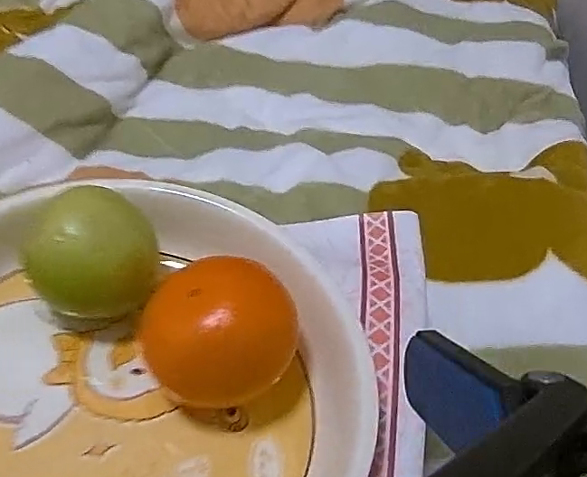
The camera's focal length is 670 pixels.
Q: How far are pixel (288, 83) and pixel (338, 359) from each other (centimeters)? Format: JSON
A: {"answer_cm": 50.8}
Q: Am I right that pixel (288, 83) is closer to the camera than pixel (448, 299), or not? Format: JSON
A: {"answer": false}
Q: Check whether the distance from the camera to pixel (405, 35) is below 160 cm. Format: JSON
A: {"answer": true}
Q: Quick one: depth of pixel (338, 359) (centimeters)? Format: JSON
A: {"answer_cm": 25.5}
Q: Between pixel (584, 12) and pixel (455, 76), how far is it (centimeters)? Format: JSON
A: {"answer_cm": 46.2}
Q: In three-dimensional space, how far apart are pixel (405, 35) and pixel (206, 359) (centimeters)? Format: JSON
A: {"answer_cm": 62.6}
